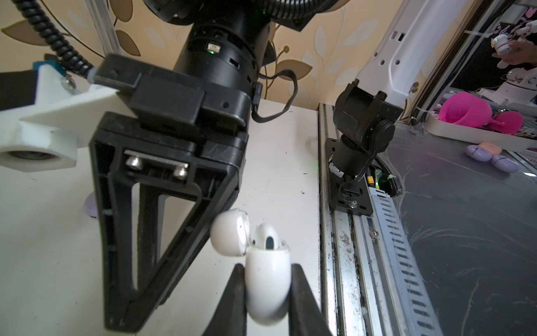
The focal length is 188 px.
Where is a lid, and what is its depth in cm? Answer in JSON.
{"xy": [230, 233], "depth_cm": 8.5}
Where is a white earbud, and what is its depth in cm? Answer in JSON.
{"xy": [269, 237], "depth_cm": 8.3}
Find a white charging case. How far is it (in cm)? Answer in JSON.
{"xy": [267, 291], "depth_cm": 7.3}
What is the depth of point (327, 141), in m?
0.434
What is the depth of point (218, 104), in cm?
8.0
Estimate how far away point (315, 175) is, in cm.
36.3
